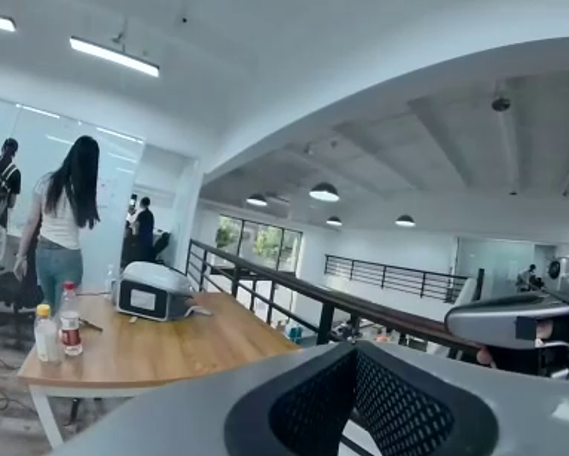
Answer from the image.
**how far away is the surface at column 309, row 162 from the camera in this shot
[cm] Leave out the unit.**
550

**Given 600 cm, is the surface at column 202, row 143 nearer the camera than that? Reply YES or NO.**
YES.

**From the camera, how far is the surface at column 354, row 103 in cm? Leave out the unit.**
129

